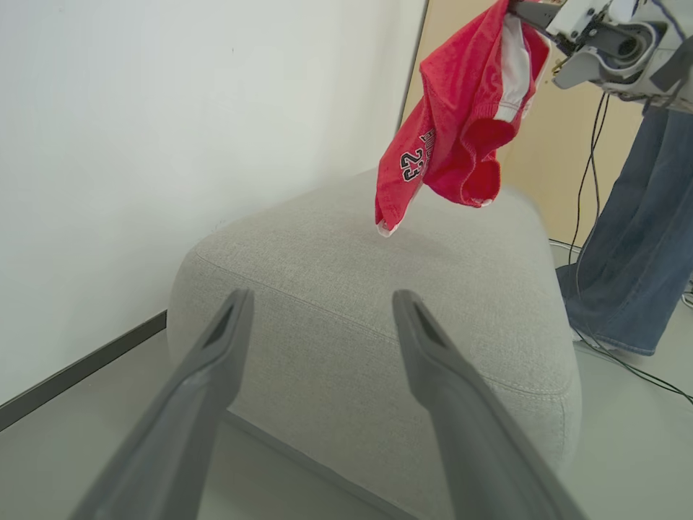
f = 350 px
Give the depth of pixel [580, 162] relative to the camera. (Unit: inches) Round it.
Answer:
57 in
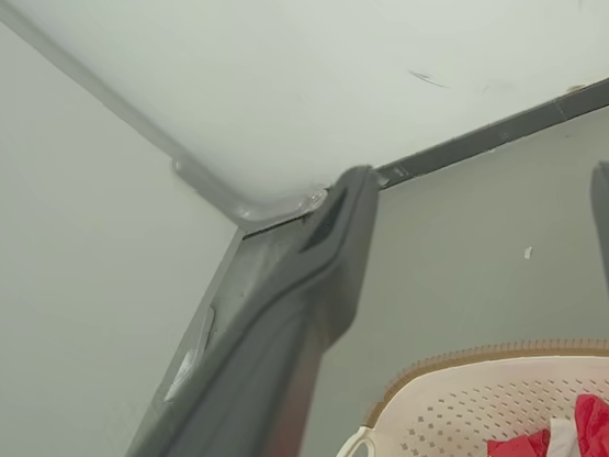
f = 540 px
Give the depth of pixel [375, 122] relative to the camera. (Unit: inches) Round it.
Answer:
35 in
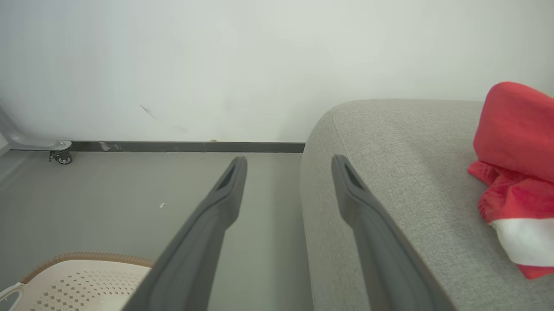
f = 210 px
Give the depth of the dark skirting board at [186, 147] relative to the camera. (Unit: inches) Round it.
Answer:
31 in
